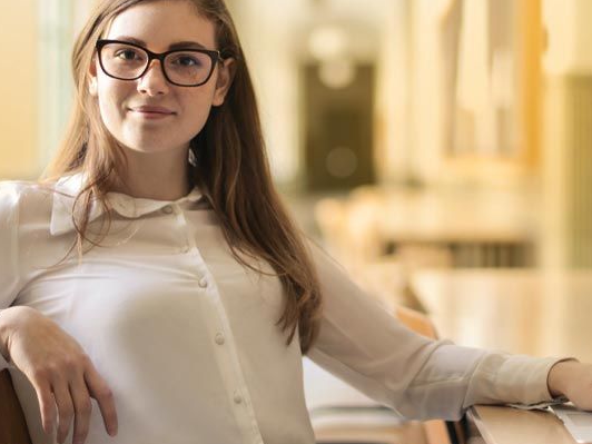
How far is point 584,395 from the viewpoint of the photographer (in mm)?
1435

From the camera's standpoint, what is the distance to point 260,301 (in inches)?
61.6

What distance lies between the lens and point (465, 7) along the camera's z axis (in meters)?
6.98

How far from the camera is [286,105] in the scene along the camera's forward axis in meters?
26.5

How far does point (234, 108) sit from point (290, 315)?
0.34 meters

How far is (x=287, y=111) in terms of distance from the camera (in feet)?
88.1

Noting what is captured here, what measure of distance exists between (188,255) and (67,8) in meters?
7.51

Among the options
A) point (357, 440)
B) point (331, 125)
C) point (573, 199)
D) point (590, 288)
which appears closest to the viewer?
point (357, 440)

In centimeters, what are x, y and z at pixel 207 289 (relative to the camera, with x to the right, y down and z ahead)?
(-12, 9, 152)

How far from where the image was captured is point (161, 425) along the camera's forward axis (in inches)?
56.3

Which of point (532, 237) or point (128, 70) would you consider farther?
point (532, 237)

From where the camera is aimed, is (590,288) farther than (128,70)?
Yes

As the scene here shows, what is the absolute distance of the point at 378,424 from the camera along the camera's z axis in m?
2.57

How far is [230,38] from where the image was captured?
5.34 ft

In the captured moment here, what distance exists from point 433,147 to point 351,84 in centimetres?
2318

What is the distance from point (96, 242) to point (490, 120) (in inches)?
201

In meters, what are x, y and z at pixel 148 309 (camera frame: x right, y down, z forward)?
(-0.19, 0.11, 1.46)

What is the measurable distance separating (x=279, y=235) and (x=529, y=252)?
17.7 ft

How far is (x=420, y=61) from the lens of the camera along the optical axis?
12.9 meters

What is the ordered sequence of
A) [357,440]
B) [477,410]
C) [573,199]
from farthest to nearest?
[573,199]
[357,440]
[477,410]

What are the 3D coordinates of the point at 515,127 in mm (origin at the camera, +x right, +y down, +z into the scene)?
(1067, -459, 5342)

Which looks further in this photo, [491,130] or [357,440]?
[491,130]

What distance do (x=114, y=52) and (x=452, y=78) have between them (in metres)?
7.23
